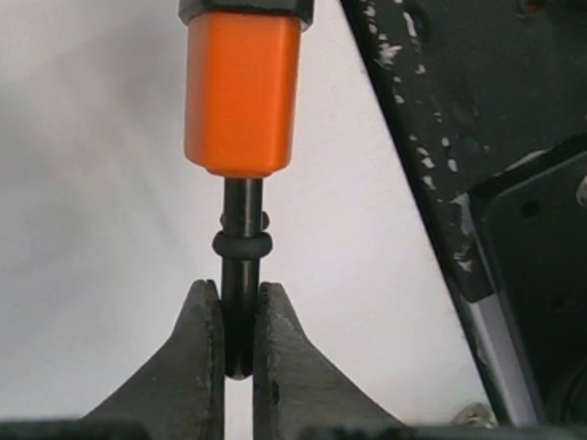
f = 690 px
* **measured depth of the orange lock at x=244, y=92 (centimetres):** 11.0
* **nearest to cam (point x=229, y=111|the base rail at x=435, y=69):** point x=229, y=111
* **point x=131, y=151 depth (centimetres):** 18.6
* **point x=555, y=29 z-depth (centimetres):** 19.5
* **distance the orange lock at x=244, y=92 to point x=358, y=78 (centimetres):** 8.7
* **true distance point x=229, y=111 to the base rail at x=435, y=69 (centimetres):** 9.9
